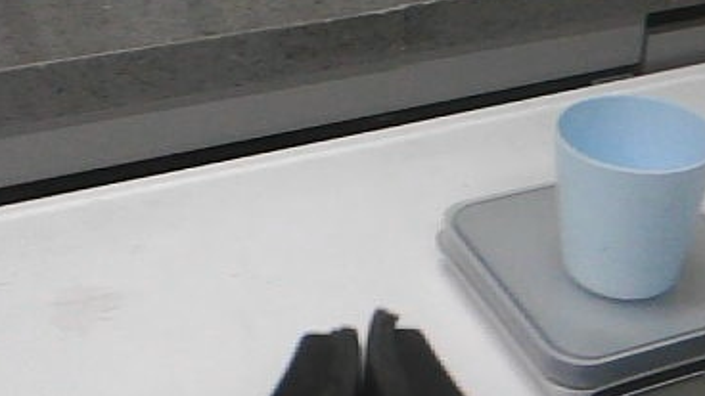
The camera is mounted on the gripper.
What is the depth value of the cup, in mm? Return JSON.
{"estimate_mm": 429}

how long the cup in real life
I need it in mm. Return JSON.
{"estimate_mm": 102}

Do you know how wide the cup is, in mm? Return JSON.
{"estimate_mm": 66}

